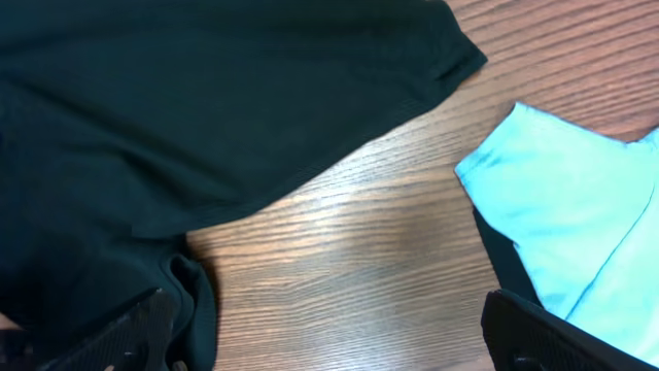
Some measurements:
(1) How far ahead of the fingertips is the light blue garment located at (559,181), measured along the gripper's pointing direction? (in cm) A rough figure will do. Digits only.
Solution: 16
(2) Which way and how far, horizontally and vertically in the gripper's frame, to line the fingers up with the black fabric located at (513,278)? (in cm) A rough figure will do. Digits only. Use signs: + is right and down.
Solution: 15, 11
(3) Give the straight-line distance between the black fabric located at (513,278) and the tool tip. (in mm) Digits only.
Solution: 227
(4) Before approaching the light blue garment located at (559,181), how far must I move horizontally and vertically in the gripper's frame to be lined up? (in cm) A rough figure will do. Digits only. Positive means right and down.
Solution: 17, 3
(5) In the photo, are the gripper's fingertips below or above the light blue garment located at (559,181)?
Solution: below
